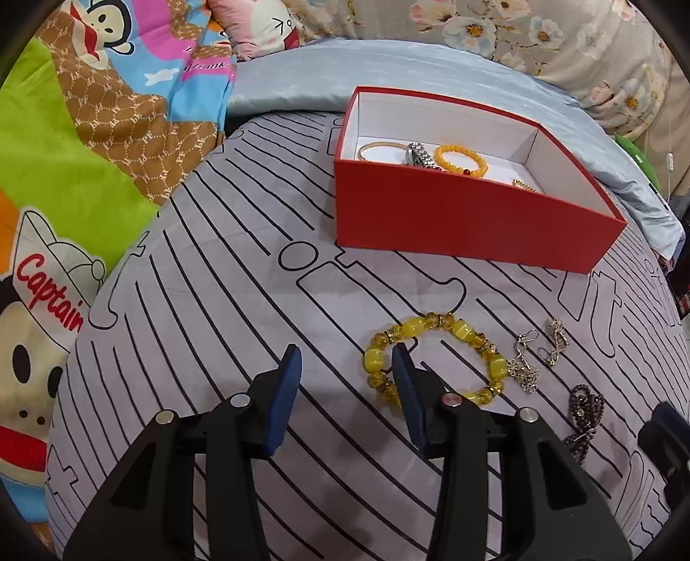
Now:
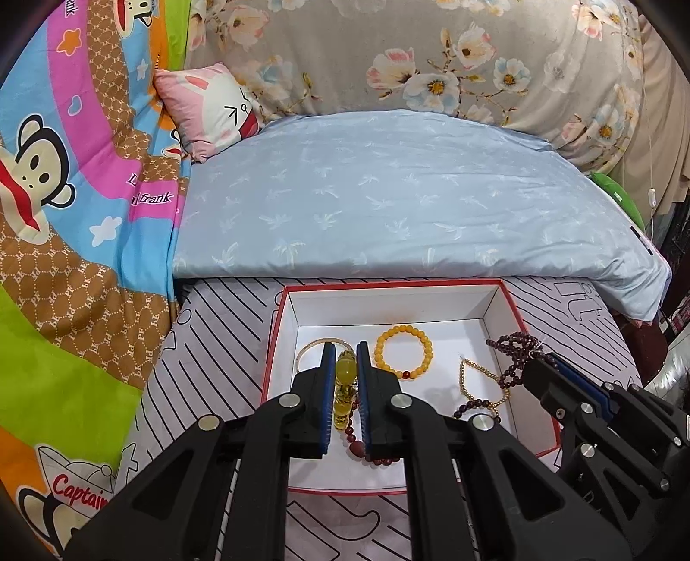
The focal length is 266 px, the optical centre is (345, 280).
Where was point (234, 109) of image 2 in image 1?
[280, 22]
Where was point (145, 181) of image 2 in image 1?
[197, 58]
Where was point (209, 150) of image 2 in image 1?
[255, 51]
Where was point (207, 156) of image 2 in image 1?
[252, 57]
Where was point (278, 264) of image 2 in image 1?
[341, 95]
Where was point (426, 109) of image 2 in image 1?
[463, 48]
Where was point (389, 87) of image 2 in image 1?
[430, 23]
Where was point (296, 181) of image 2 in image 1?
[347, 65]
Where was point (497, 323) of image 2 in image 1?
[539, 161]
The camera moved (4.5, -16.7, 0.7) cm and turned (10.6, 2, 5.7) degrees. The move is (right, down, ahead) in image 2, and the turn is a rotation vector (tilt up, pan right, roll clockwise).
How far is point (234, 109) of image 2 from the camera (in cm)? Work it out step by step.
In image 1: (280, 22)
Lens distortion: too large to triangulate
Estimated depth ≈ 67.5 cm
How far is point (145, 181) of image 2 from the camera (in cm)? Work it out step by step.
In image 1: (197, 58)
Lens distortion: too large to triangulate
Estimated depth ≈ 41.9 cm
